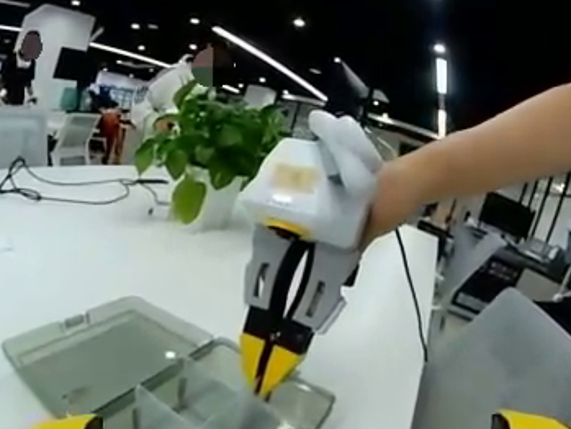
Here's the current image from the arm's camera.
Q: So how far away from us is pixel 419,277 in this picture? No need to be exact.
A: Roughly 83 cm.
Q: So how far away from us is pixel 522,154 in this picture? No need to be exact.
A: Roughly 24 cm.
Q: So how far away from us is pixel 512,274 in this picture? No need to be exact.
A: Roughly 238 cm.
Q: So how far away from us is pixel 383,239 in this picture? No need to be exact.
A: Roughly 117 cm.
Q: So how far away from us is pixel 120,148 in this picture? No need to be exact.
A: Roughly 411 cm.
